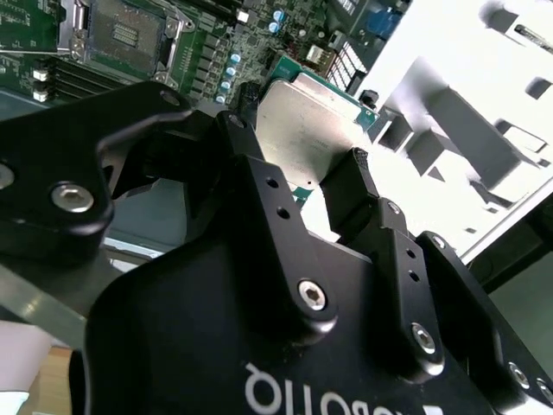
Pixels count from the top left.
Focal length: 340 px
1. Quick one: the spot at x=246, y=169 or the spot at x=361, y=98, which is farther out from the camera?
The spot at x=361, y=98.
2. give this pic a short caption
robot gripper holding a computer chip
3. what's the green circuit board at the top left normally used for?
connecting a computer's parts
4. I want to know how far the spot at x=416, y=355 is from the camera. No need to be exact.
Approx. 3 in.
5. What's the depth of the spot at x=425, y=334 in this frame? No need to be exact.
Approx. 3 in.
6. Compare the depth of the spot at x=422, y=57 and the point at x=309, y=129. Which is farther?
The spot at x=422, y=57.
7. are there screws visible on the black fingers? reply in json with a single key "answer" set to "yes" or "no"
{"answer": "yes"}
